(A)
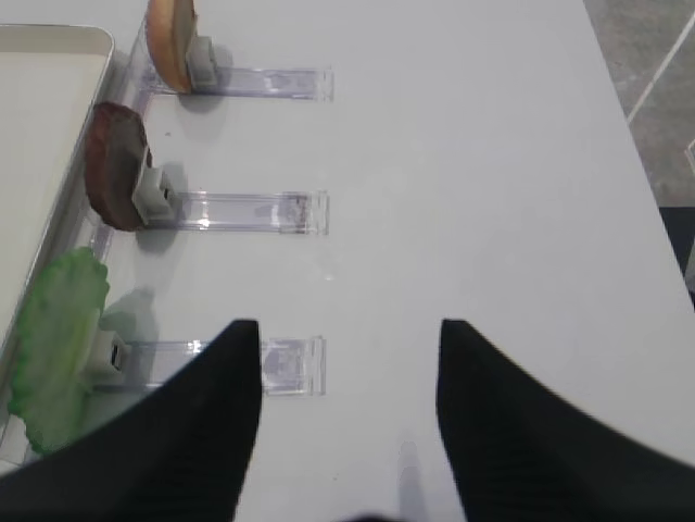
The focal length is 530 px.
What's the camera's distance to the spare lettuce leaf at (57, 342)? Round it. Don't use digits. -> Eleven inches.
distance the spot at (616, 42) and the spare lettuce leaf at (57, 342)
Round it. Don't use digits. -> Seventy-nine inches.
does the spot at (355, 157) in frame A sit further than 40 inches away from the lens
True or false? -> False.
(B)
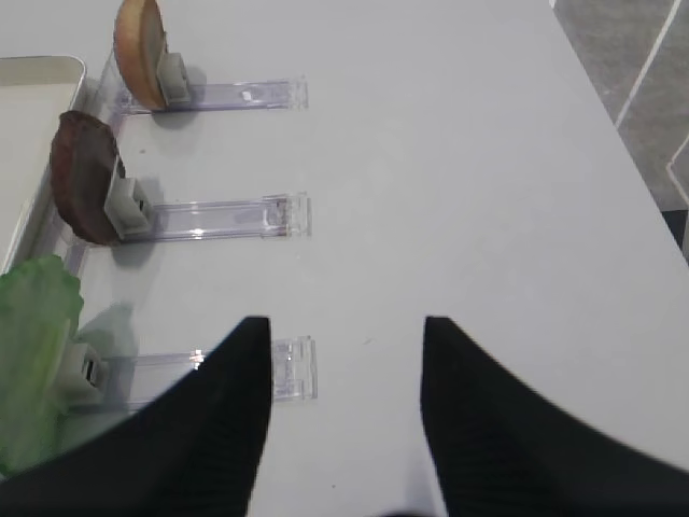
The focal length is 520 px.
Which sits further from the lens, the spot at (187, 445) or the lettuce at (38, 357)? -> The lettuce at (38, 357).
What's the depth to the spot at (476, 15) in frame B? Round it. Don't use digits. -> Twenty-three inches.
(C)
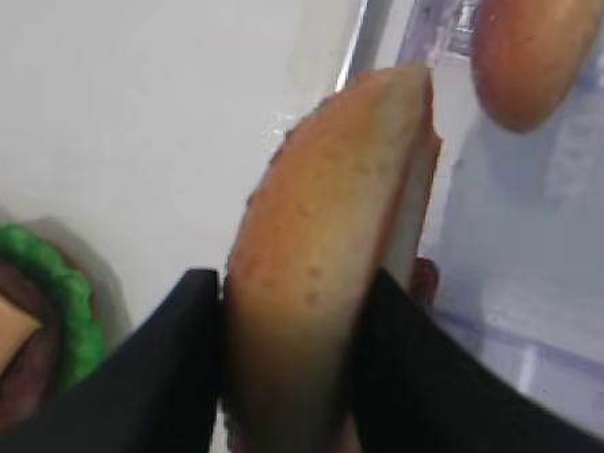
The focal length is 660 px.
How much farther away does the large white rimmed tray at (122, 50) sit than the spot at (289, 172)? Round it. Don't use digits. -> Eight inches.
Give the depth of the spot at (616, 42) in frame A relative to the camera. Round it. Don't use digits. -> Seventy-two inches.
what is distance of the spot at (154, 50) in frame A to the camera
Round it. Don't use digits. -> Seventeen inches.
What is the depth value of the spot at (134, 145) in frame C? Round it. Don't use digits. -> Thirteen inches.
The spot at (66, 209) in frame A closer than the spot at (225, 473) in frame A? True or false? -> False.
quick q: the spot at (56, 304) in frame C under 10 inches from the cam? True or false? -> False.
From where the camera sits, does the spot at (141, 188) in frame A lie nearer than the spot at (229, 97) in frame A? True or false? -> True.
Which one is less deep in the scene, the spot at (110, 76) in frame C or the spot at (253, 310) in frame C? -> The spot at (253, 310) in frame C.
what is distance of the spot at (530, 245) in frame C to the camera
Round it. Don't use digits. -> Twelve inches.
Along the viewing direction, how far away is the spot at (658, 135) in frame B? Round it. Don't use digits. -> Sixty-five inches.
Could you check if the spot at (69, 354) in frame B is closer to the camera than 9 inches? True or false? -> False.
